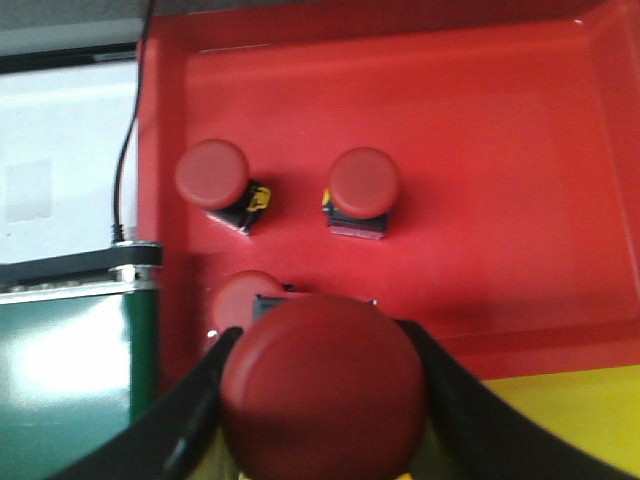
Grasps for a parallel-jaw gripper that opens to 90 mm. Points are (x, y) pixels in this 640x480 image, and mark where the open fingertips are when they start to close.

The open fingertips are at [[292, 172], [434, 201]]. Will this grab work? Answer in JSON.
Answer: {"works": true}

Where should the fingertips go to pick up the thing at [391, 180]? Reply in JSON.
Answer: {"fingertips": [[309, 187], [413, 207]]}

